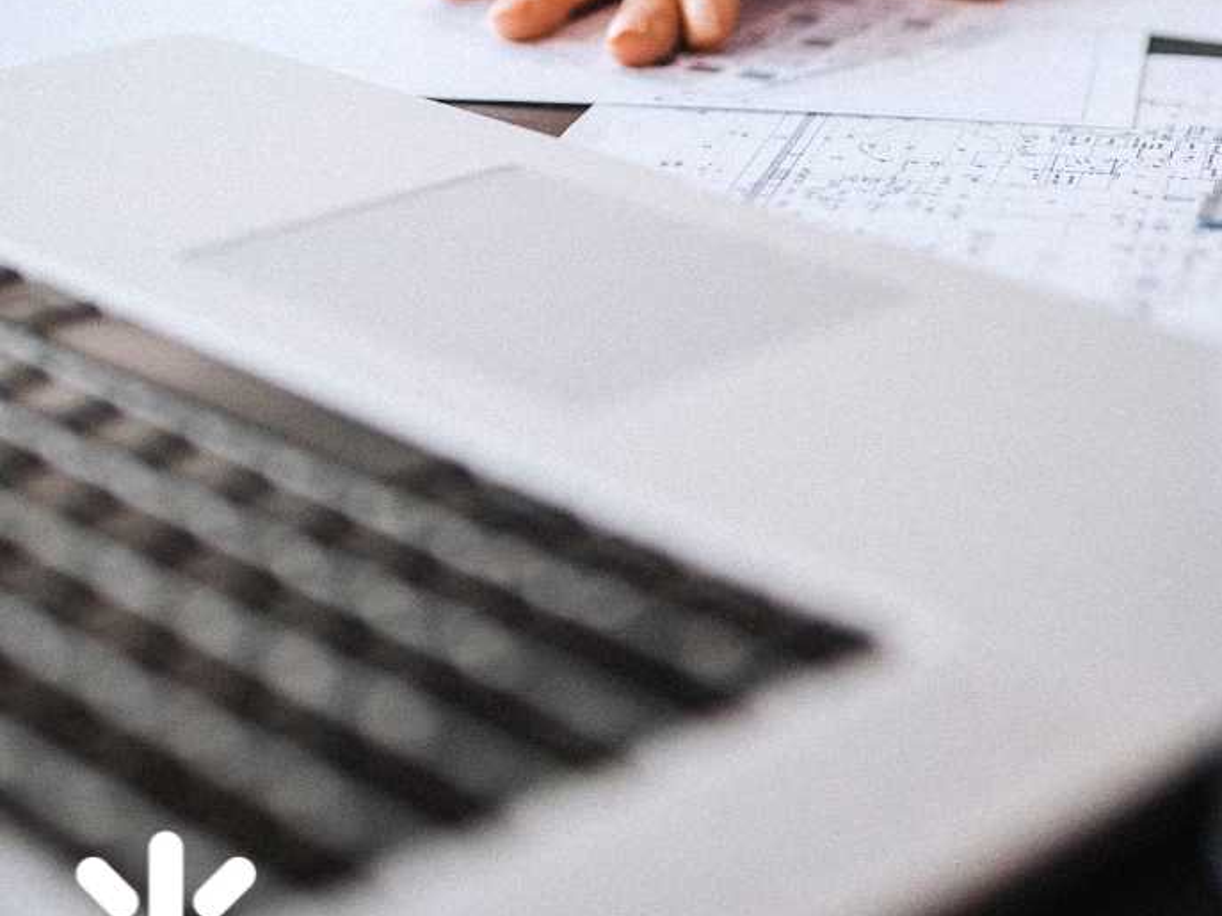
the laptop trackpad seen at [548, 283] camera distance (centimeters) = 52.1
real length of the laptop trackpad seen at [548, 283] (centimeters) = 11.8
